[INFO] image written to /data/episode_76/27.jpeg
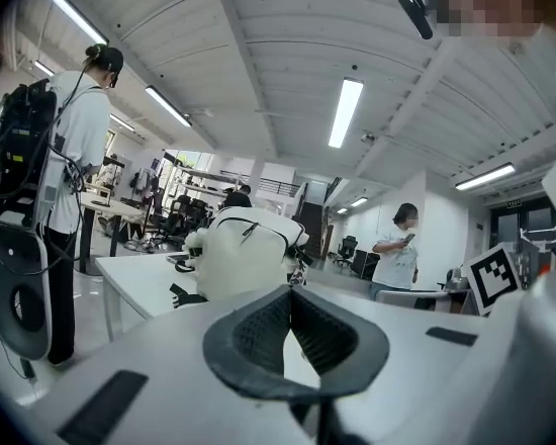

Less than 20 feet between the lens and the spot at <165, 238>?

Yes

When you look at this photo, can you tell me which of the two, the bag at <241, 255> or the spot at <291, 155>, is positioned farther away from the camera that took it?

The spot at <291, 155>

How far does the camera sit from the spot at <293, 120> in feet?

Approx. 7.6 feet

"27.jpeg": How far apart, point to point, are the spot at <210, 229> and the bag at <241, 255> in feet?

Approx. 0.5 feet

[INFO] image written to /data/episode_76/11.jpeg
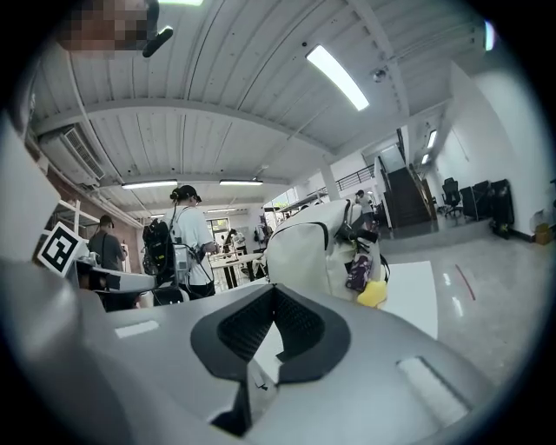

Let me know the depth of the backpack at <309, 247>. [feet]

Approx. 1.1 feet

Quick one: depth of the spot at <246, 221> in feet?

Approx. 16.3 feet

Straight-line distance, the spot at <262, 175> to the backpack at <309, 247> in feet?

Approx. 12.6 feet

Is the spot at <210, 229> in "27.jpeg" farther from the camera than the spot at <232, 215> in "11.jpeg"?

No

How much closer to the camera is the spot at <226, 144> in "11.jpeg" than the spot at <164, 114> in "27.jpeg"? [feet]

1.5 feet

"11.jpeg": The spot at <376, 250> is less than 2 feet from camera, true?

Yes

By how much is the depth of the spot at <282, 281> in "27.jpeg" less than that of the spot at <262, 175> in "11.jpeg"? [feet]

11.1 feet

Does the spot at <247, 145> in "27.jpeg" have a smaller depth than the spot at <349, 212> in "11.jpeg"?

No

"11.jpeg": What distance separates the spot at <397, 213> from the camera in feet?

Approx. 12.3 feet

